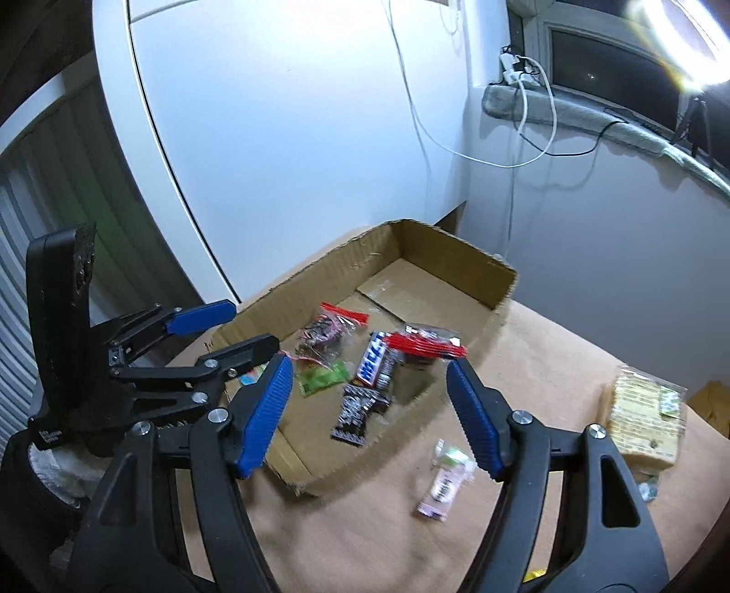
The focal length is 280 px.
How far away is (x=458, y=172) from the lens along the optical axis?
61.9cm

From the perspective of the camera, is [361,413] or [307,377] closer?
[361,413]

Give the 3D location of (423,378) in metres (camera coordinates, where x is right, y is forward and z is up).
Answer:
(0.050, 0.237, -0.079)

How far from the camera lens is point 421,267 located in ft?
1.121

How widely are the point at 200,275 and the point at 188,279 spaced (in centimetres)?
1.5

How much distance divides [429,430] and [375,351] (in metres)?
0.085

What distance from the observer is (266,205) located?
329 millimetres

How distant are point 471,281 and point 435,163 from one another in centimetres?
36.1

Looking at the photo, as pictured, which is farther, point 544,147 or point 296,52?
point 544,147

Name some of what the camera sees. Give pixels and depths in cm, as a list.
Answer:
- red-topped packet (424, 345): 18.6 cm

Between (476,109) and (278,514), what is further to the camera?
(476,109)

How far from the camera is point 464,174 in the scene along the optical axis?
643mm

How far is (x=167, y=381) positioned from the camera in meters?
0.110

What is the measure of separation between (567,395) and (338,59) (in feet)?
1.555

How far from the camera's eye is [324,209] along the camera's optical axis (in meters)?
0.400

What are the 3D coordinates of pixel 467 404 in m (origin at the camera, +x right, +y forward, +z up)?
(0.035, 0.088, -0.040)

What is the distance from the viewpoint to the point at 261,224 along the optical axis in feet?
1.101

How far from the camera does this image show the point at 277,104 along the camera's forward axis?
0.883ft
